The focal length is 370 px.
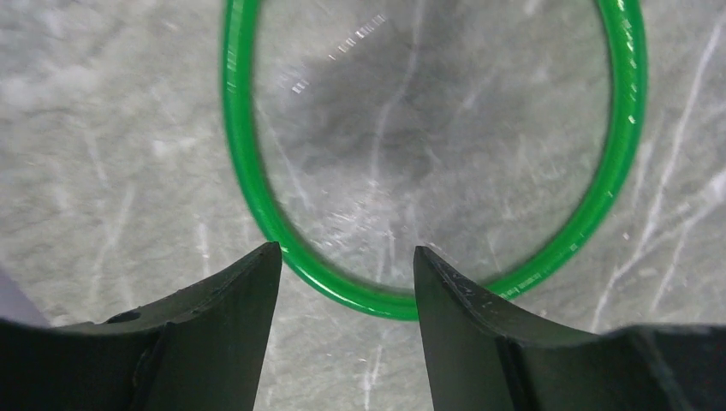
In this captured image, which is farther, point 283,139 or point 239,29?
point 283,139

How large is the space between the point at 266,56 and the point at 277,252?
0.09 m

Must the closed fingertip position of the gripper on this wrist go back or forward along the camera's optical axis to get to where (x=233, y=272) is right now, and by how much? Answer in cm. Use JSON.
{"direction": "back", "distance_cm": 4.3}

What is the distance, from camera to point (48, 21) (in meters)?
0.16

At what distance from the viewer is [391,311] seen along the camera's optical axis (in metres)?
0.21

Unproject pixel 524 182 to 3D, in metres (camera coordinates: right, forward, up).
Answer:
(0.081, 0.183, 0.012)

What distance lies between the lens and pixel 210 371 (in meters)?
0.08

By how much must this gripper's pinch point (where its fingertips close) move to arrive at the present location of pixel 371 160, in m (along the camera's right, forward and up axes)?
(0.011, 0.032, 0.041)

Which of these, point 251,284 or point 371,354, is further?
point 371,354

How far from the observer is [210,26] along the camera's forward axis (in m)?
0.16

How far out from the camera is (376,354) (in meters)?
0.24

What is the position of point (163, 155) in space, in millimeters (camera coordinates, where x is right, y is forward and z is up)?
(-99, 184, 26)

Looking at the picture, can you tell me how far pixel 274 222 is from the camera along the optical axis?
0.632 ft

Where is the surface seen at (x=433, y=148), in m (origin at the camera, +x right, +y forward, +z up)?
(0.034, 0.177, 0.028)

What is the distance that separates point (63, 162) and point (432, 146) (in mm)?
187

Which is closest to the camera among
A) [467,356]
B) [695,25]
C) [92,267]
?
[467,356]

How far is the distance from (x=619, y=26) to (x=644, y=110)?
1.47 inches

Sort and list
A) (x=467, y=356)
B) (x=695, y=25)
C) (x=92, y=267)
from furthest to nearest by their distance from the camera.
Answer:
(x=92, y=267), (x=695, y=25), (x=467, y=356)

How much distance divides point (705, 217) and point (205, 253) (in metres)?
0.27

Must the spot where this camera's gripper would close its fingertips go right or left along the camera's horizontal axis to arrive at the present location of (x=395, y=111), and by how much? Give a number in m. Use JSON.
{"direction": "right", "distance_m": 0.022}

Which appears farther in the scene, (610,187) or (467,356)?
(610,187)

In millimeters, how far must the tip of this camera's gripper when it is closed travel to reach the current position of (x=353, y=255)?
57

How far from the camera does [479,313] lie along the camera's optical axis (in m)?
0.08

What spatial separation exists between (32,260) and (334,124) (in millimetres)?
200

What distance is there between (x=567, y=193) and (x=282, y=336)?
0.605 feet

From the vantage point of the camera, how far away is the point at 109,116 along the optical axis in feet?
0.58

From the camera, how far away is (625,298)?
21.1 cm
